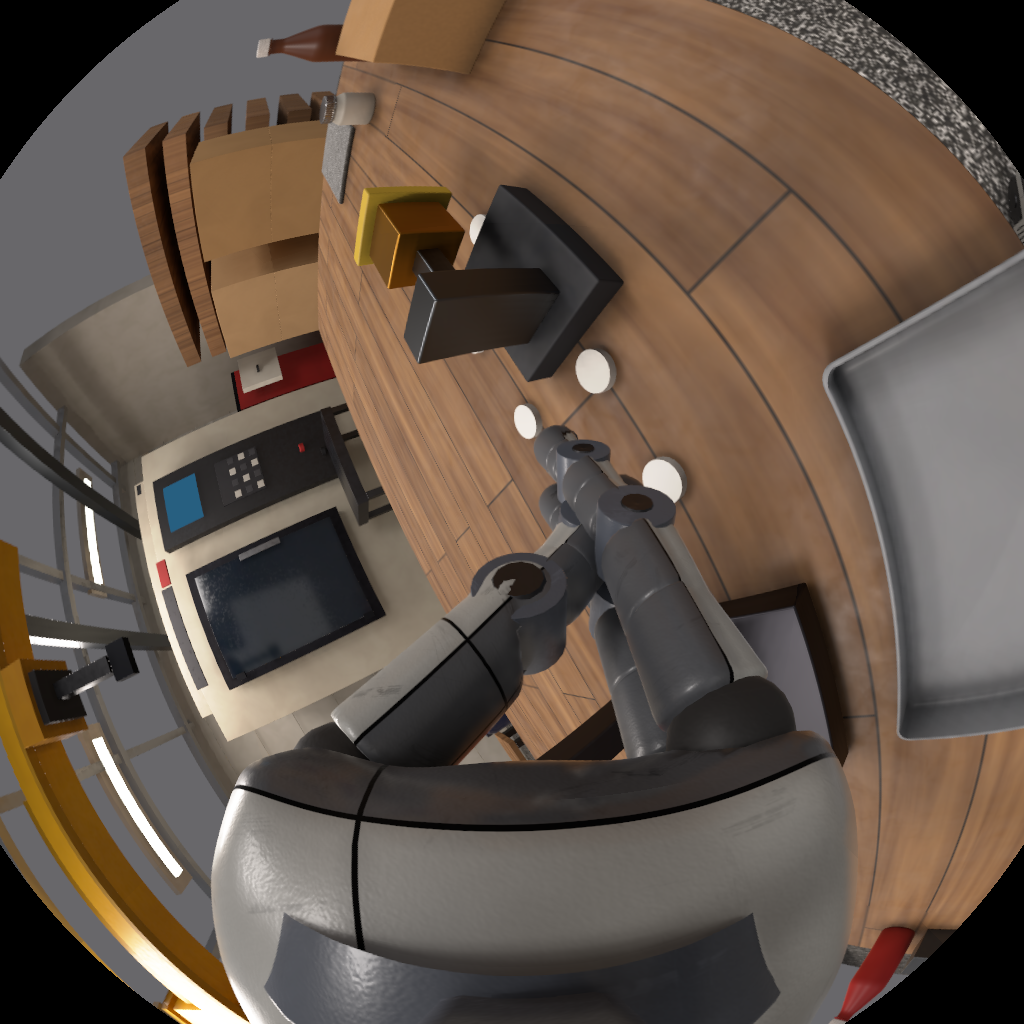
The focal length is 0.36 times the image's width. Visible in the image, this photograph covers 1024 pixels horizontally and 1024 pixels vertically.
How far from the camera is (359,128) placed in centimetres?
38.7

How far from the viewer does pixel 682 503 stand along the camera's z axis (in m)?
0.259

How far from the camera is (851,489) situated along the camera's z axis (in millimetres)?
146

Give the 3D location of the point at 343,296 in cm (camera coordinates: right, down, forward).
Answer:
(-43.6, -55.7, 77.0)

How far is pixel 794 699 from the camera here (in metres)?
0.184

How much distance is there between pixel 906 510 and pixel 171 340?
595.0 centimetres

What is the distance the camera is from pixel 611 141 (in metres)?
0.157

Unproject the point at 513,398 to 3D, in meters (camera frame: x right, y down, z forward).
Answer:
(0.002, -0.122, 0.382)

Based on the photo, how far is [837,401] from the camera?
119 mm

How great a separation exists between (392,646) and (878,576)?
357.4 centimetres

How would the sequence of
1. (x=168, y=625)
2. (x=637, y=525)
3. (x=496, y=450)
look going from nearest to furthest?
(x=637, y=525) → (x=496, y=450) → (x=168, y=625)

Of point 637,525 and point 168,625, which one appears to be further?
point 168,625

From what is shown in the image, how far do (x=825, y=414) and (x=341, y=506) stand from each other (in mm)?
3816

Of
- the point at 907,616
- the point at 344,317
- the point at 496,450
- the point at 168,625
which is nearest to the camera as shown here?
the point at 907,616

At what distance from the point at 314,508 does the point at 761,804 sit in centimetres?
388.0

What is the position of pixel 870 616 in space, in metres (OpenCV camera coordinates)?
(0.230, 0.067, 0.149)

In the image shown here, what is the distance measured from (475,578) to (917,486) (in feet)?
0.732

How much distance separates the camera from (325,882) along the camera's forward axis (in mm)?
17

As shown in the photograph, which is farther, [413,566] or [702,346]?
[413,566]

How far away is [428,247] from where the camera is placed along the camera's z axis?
0.740 ft

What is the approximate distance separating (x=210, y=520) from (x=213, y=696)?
1699 mm

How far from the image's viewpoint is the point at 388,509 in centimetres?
342.6

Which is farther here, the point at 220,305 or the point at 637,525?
the point at 220,305
